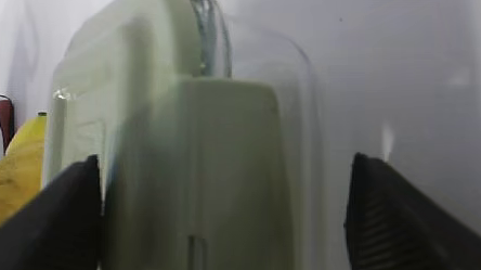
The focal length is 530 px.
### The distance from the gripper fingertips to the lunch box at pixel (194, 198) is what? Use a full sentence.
The gap from the gripper tips to the lunch box at pixel (194, 198) is around 1.7 cm.

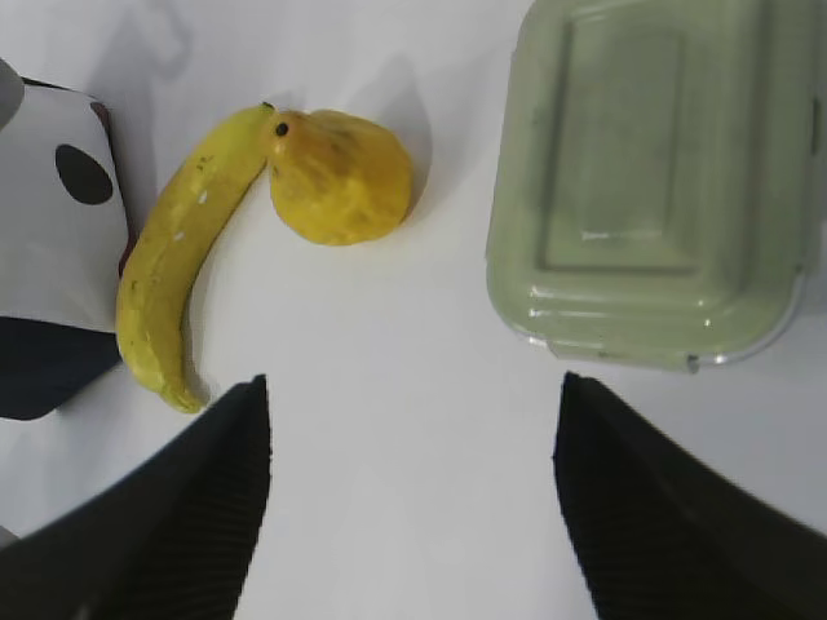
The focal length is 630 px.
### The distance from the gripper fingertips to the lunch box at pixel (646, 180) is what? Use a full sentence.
The gap from the gripper tips to the lunch box at pixel (646, 180) is around 13.5 cm.

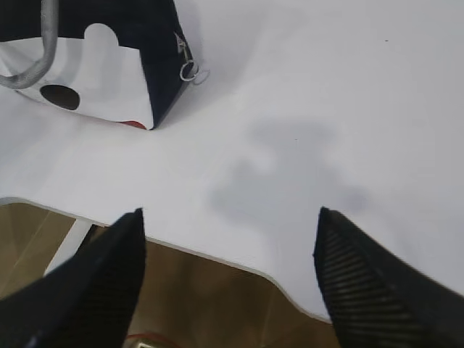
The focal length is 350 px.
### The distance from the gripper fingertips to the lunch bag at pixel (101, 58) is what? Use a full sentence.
The gap from the gripper tips to the lunch bag at pixel (101, 58) is around 36.1 cm.

